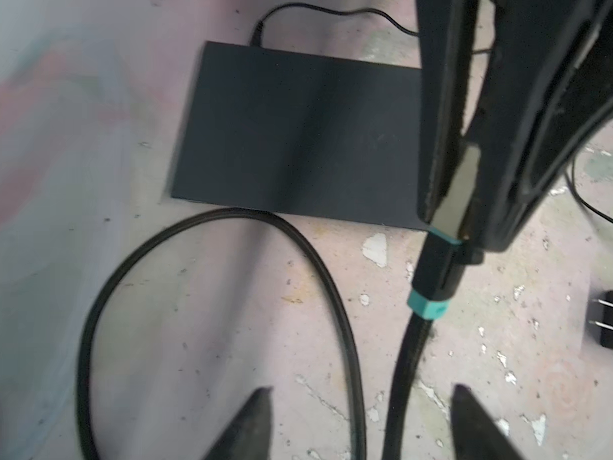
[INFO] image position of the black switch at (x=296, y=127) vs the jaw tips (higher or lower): higher
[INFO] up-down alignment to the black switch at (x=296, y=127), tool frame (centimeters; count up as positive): 3.3
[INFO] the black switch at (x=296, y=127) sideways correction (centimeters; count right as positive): -3.7
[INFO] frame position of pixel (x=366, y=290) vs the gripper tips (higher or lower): higher
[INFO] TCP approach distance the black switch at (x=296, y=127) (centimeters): 15.4
